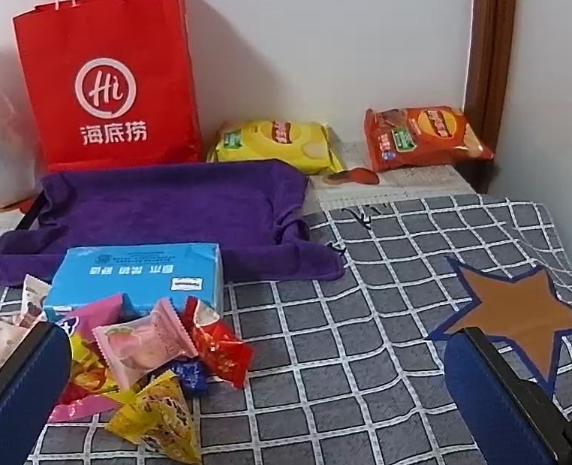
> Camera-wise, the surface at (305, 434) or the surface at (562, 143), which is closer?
Weighing the surface at (305, 434) against the surface at (562, 143) for camera distance, the nearer is the surface at (305, 434).
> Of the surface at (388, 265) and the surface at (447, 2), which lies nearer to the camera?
Of the surface at (388, 265) and the surface at (447, 2), nearest the camera position is the surface at (388, 265).
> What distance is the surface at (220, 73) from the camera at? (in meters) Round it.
The distance between the lens and the surface at (220, 73) is 0.67m.
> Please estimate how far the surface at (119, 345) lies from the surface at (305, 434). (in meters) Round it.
Measured in 3D, the distance from the surface at (119, 345) to the surface at (305, 434) is 0.15m.
